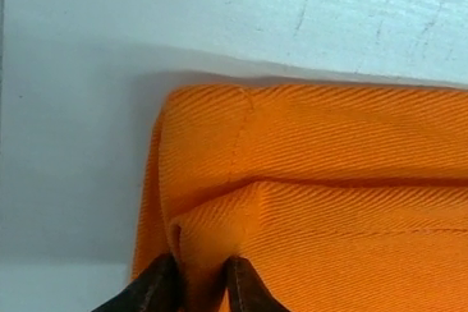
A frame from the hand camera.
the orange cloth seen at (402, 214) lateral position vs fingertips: right: 2.3 inches
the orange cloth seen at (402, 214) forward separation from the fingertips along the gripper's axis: 0.5 inches
